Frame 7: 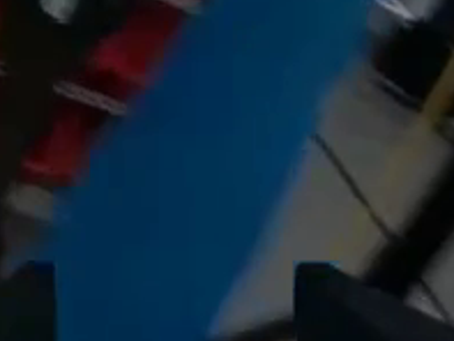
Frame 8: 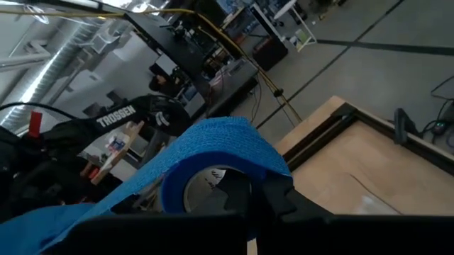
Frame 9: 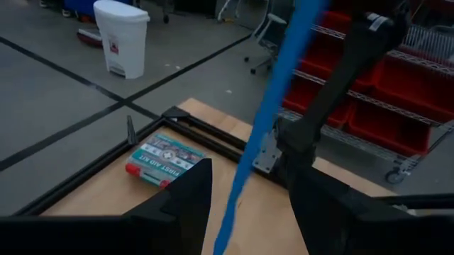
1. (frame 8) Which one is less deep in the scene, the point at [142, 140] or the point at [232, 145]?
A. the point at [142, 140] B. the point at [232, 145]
B.
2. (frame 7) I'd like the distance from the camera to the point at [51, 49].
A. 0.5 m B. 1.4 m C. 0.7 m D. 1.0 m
A.
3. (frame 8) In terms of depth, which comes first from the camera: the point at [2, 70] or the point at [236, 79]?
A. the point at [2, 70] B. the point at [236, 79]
B.
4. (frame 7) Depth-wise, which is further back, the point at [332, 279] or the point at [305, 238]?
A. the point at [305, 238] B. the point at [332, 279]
A.
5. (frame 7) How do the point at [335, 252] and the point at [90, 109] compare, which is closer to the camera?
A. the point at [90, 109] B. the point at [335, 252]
A.
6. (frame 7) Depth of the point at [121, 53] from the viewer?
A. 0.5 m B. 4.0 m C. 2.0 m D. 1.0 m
C.
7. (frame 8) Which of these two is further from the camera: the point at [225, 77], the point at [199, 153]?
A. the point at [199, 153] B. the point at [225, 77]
B.
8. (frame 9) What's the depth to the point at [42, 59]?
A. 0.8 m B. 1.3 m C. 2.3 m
C.
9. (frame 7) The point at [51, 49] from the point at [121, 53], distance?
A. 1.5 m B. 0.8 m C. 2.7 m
A.
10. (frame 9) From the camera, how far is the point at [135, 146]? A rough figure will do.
0.6 m
